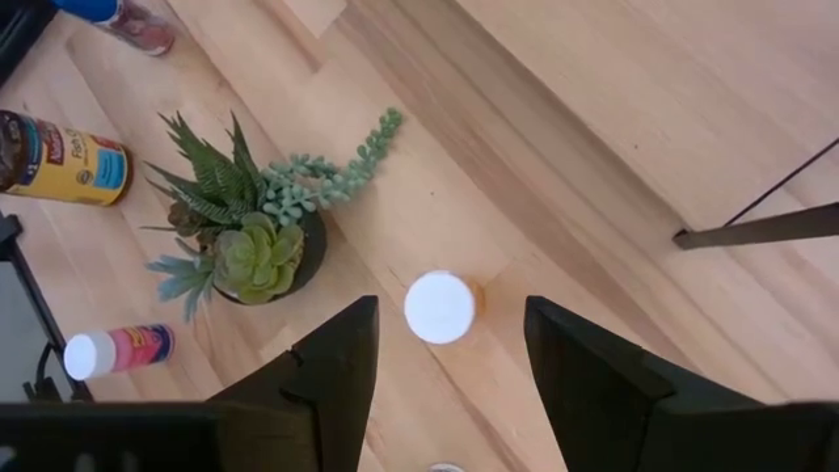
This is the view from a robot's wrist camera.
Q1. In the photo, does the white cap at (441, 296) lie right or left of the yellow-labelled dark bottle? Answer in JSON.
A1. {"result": "right"}

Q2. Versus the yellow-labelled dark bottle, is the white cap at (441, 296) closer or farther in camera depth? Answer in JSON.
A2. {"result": "closer"}

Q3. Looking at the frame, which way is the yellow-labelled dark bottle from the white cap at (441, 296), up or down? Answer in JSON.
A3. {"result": "up"}

